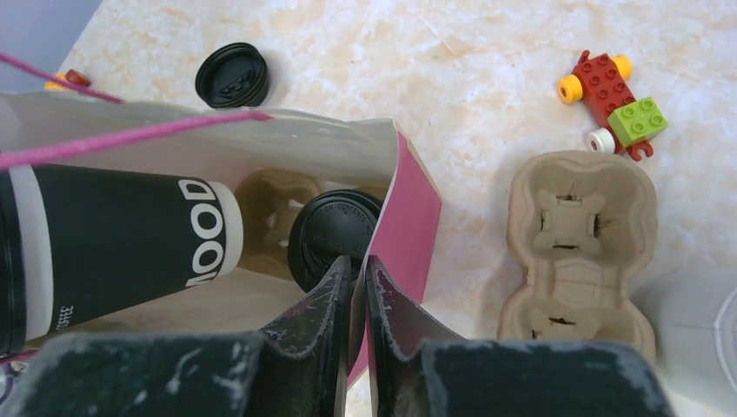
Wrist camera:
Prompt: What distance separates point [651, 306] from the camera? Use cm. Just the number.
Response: 29.6

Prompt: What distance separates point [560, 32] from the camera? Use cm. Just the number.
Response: 41.2

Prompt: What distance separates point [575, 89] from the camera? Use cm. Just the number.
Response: 37.1

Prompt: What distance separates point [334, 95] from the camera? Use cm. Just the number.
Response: 46.2

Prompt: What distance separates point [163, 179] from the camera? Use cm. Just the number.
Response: 20.4

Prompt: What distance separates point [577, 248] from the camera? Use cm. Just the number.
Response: 33.0

